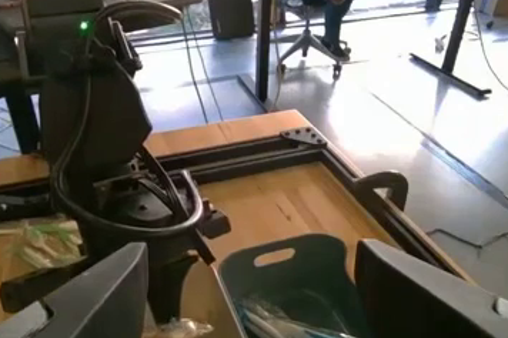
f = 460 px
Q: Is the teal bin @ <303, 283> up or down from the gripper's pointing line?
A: down
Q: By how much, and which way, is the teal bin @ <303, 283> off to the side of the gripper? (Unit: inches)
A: 3.4 in to the right
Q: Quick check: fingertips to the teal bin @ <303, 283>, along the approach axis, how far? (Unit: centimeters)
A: 34.7 cm
